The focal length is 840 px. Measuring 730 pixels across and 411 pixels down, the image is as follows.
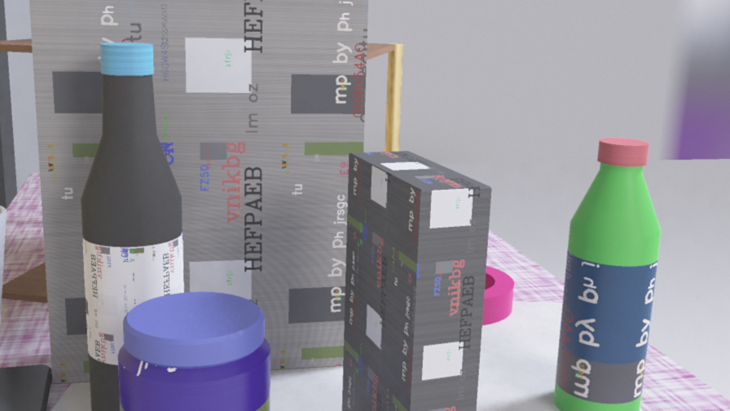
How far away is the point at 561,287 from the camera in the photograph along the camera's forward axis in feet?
2.644

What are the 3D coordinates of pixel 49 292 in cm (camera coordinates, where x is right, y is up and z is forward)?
(-20.9, -5.7, 55.7)

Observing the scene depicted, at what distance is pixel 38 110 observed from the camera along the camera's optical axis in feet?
1.734

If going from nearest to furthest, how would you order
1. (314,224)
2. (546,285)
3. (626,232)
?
(626,232)
(314,224)
(546,285)

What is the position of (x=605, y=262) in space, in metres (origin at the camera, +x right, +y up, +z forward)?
(0.148, -0.035, 0.519)

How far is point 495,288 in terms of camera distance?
2.372 feet

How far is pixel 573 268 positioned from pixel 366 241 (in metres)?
0.149

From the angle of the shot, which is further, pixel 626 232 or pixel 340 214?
pixel 340 214

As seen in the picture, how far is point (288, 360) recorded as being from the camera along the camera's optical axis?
0.606 metres

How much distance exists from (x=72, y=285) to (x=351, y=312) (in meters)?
0.196

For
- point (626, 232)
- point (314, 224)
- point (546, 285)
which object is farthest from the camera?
point (546, 285)

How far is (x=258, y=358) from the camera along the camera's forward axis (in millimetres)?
427

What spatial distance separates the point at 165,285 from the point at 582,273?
0.259m

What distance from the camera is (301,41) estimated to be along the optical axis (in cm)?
55.4

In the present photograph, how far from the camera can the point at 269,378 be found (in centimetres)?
44.1

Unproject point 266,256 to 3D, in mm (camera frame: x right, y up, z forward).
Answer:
(-68, -35, 584)

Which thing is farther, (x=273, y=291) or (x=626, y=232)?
(x=273, y=291)

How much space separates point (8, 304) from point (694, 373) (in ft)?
7.102

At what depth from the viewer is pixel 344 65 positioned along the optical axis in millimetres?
564

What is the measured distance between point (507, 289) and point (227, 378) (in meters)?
0.364

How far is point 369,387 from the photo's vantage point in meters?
0.478

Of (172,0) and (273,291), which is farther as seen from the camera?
(273,291)

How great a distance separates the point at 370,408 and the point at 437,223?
13.3 cm
